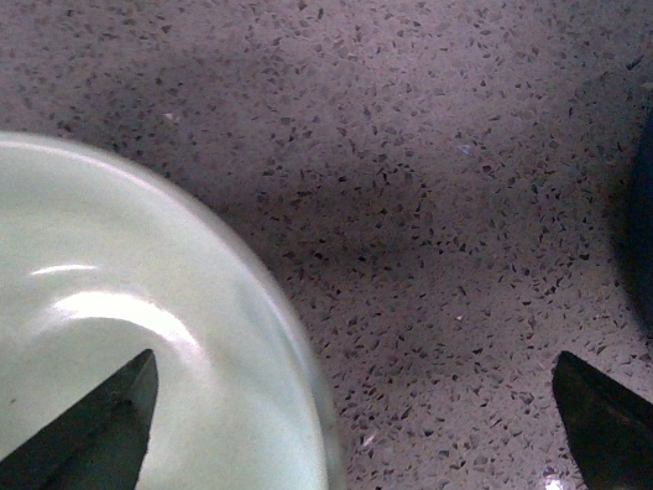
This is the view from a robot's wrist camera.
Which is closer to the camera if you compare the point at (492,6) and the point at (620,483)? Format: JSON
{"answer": "point at (620,483)"}
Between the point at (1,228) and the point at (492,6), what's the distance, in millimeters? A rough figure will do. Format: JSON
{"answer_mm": 143}
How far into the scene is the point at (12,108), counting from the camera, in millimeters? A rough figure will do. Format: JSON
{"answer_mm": 139}
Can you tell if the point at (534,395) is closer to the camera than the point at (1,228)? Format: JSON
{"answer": false}
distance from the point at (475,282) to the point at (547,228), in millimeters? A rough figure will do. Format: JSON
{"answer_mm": 26}
